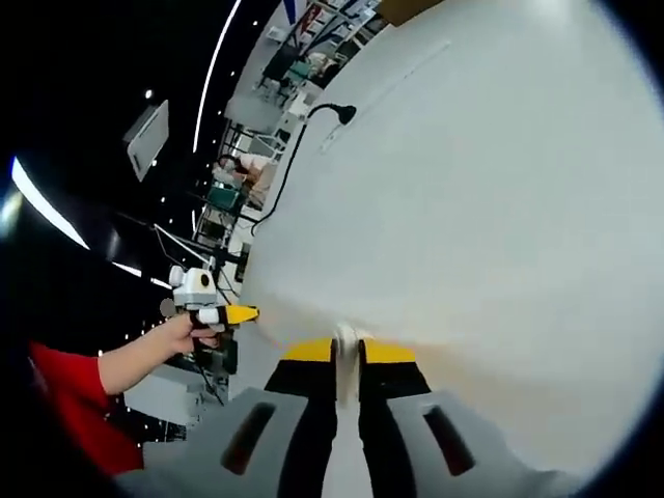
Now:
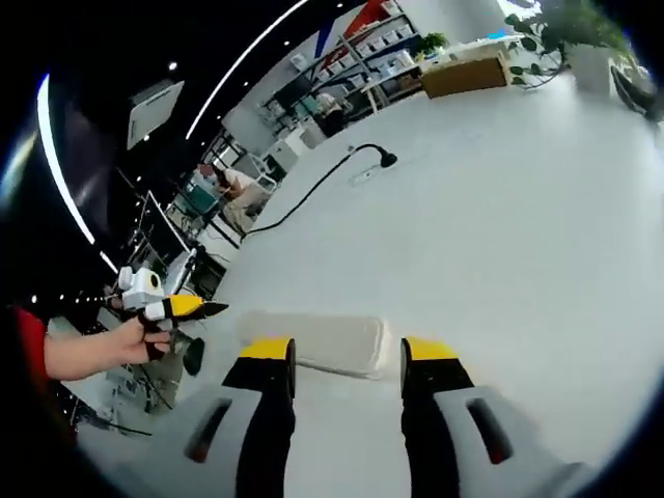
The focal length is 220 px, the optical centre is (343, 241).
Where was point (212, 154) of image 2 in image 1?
[227, 146]
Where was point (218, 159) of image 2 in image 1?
[235, 149]
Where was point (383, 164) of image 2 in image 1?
[343, 121]
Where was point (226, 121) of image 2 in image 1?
[229, 113]
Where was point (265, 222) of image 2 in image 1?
[268, 208]
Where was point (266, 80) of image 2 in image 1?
[251, 62]
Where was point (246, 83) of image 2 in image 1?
[233, 73]
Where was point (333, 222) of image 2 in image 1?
[305, 203]
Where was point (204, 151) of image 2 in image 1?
[219, 147]
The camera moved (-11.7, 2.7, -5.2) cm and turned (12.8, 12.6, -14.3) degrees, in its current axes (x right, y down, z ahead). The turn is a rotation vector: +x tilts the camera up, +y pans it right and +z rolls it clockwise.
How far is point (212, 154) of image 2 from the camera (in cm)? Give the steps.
Same point in image 1: (227, 146)
Lens distortion: too large to triangulate
Depth ≈ 525.5 cm
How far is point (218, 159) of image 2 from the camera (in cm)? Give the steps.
Same point in image 1: (235, 149)
Lens distortion: too large to triangulate
Depth ≈ 535.7 cm
